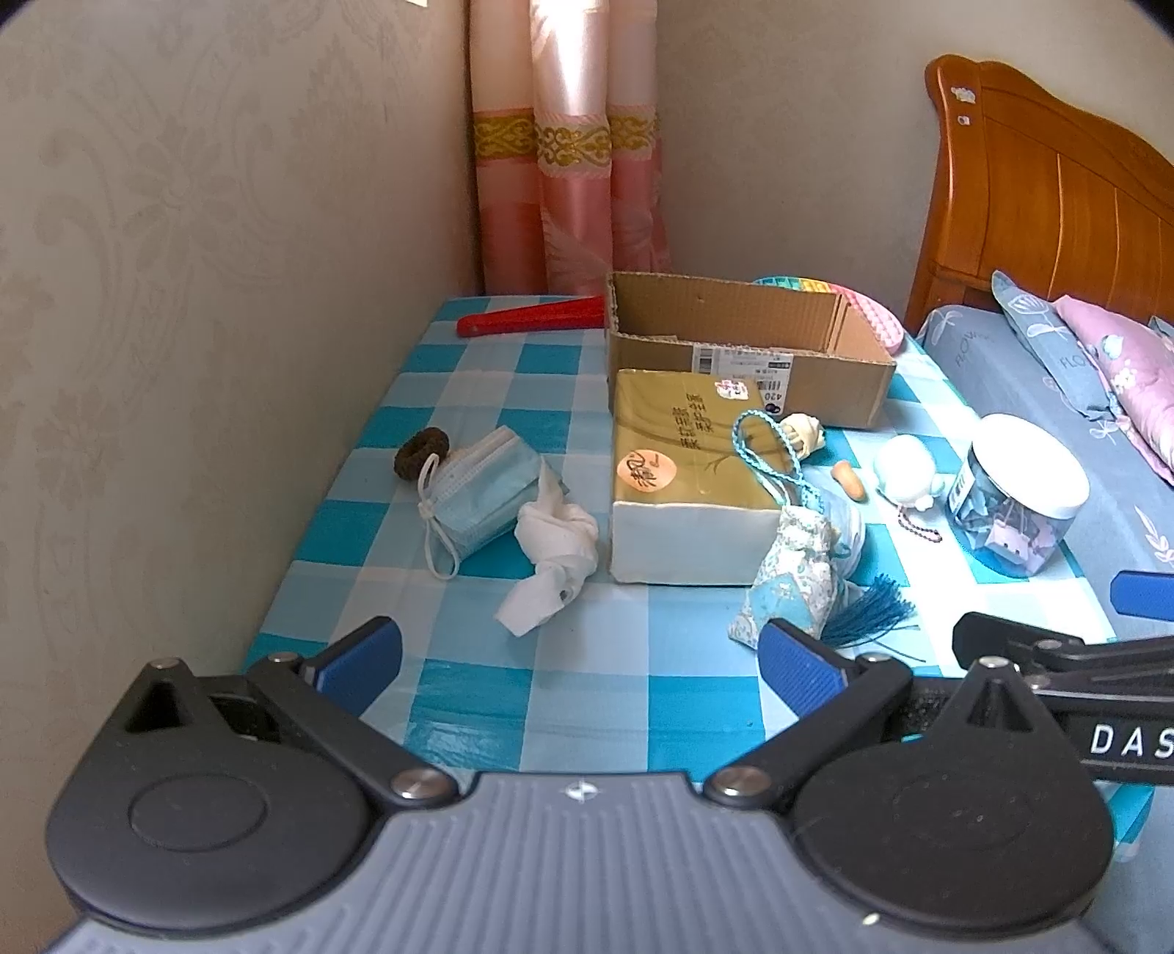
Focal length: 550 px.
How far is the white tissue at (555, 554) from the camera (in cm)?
29.6
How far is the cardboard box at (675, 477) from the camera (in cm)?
28.4
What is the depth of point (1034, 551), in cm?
27.7
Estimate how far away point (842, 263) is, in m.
1.16
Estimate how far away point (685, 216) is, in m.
1.12
